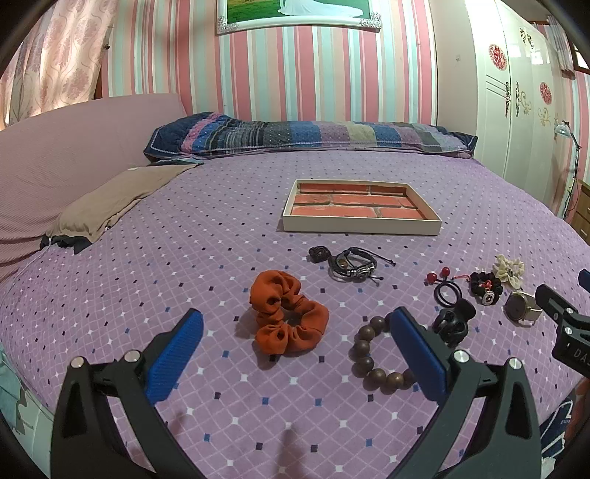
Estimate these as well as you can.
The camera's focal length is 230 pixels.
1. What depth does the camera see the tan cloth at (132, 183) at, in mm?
745
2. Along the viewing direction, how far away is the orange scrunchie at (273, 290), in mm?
236
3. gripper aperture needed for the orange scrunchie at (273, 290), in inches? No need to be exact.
3
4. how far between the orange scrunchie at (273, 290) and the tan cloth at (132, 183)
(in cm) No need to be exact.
88
